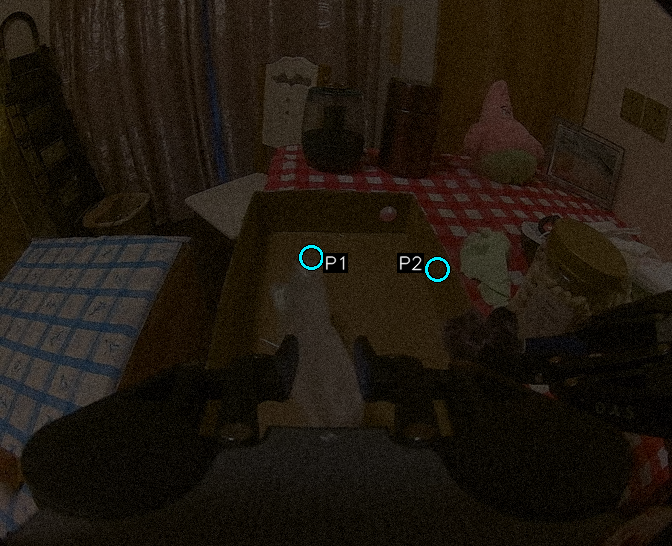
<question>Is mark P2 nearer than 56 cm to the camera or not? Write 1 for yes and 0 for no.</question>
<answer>1</answer>
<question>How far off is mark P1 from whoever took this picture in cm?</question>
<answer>39.9 cm</answer>
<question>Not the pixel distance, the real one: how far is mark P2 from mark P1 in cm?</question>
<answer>15.7 cm</answer>
